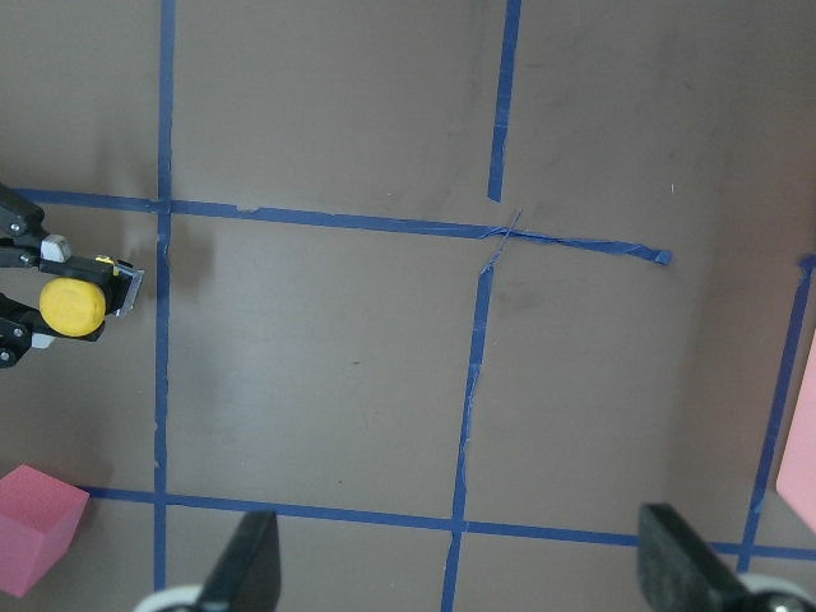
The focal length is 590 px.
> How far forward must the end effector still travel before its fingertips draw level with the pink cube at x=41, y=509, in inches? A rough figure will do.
11
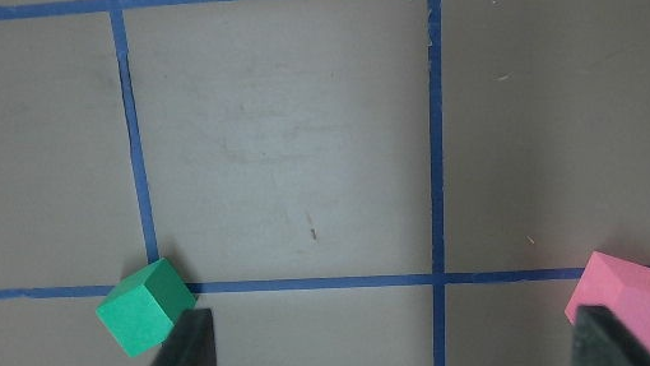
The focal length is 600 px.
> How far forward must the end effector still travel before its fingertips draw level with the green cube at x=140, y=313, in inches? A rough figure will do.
11
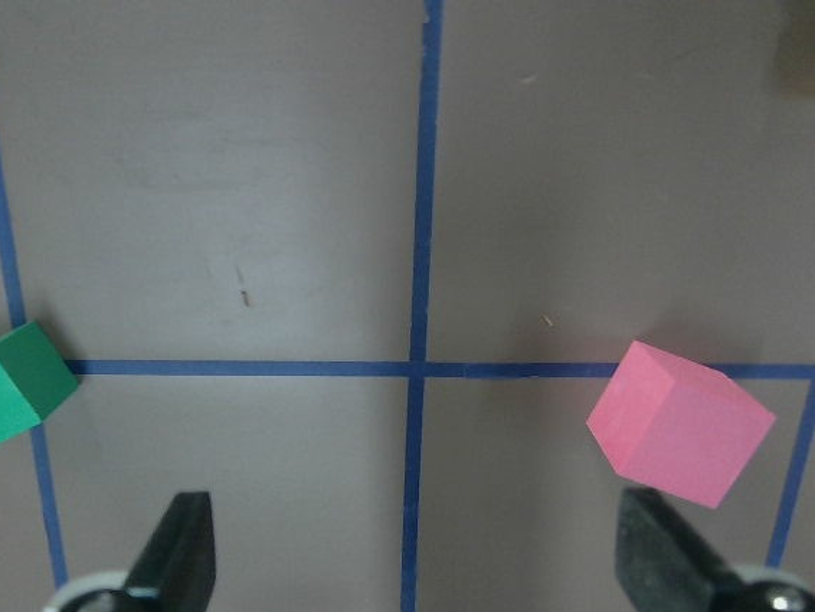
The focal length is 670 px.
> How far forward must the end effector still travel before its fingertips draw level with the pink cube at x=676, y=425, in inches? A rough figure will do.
7
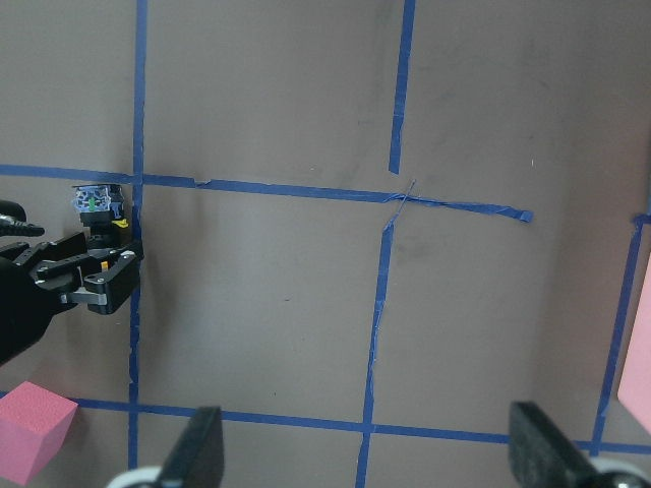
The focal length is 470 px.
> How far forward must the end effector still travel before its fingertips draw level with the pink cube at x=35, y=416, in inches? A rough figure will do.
11
